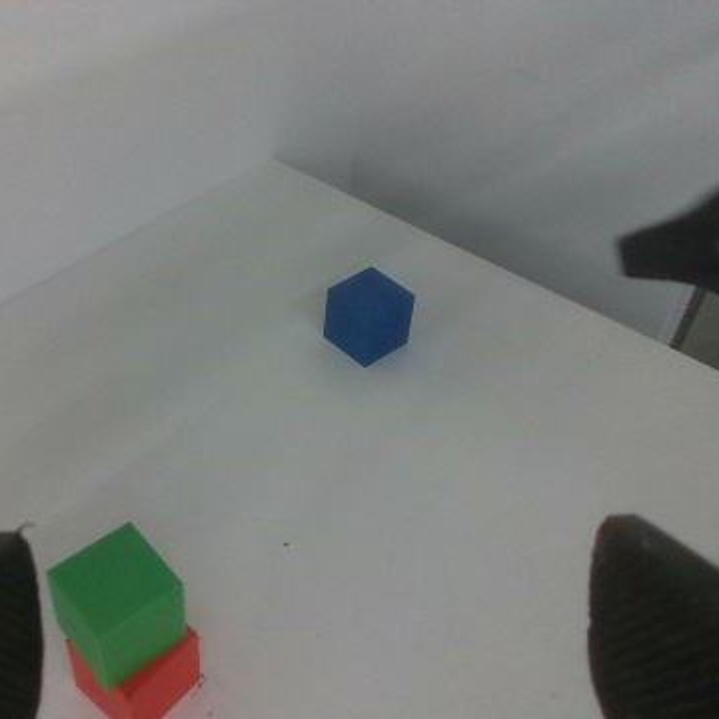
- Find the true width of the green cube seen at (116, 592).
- 65 mm
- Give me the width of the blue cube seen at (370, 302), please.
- 75 mm
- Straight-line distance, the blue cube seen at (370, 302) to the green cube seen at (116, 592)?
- 330 mm
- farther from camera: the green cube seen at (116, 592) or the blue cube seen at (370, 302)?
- the blue cube
